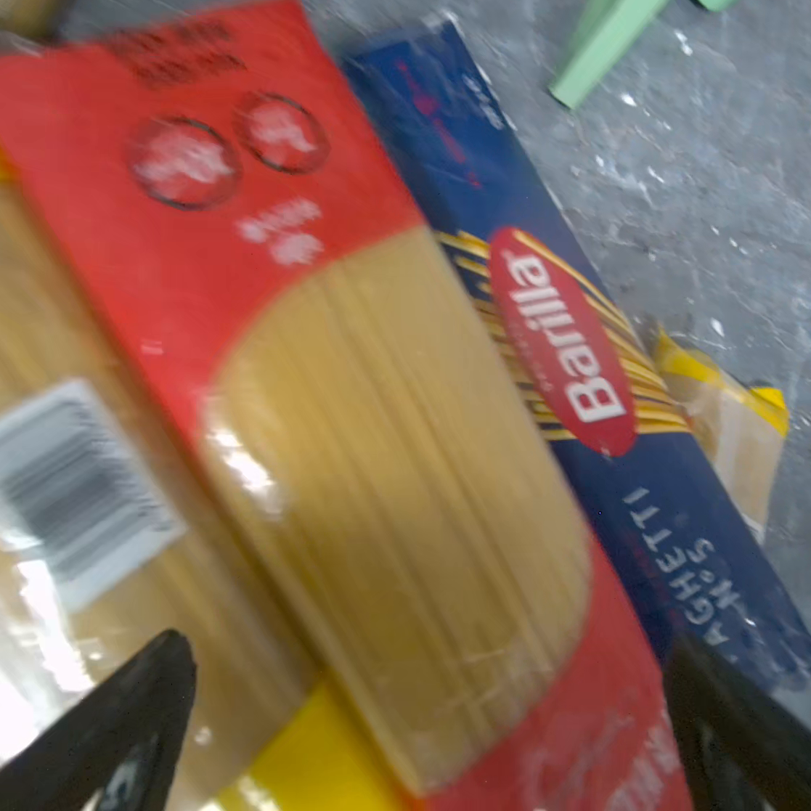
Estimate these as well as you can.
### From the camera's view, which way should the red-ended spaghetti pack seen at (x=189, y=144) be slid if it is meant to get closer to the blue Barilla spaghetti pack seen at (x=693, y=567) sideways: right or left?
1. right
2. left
1.

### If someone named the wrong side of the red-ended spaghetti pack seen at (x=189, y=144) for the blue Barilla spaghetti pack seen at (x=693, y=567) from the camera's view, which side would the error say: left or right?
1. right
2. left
2.

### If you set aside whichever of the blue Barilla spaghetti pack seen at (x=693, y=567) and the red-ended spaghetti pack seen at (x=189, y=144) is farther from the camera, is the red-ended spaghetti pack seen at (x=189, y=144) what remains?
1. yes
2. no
1.

